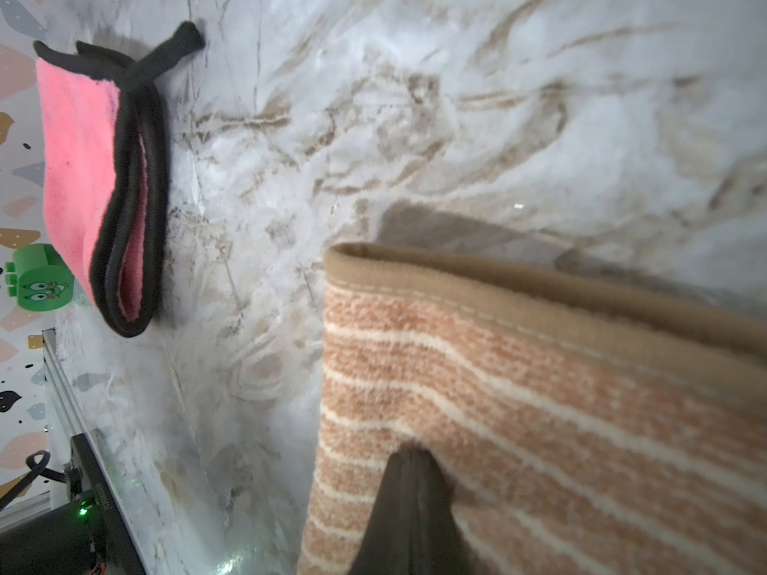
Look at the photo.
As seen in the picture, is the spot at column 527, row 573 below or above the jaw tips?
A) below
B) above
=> A
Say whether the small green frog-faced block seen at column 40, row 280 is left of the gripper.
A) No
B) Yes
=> B
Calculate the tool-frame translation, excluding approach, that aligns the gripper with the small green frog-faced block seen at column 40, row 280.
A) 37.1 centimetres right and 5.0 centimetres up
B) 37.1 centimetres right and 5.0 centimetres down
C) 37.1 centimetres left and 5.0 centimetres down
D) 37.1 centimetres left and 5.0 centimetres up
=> C
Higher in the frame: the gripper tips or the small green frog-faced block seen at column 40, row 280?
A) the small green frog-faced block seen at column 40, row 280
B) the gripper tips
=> A
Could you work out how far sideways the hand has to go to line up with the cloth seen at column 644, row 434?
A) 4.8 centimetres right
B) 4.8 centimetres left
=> A
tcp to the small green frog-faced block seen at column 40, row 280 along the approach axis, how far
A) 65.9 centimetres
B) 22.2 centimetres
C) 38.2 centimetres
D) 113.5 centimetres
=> B
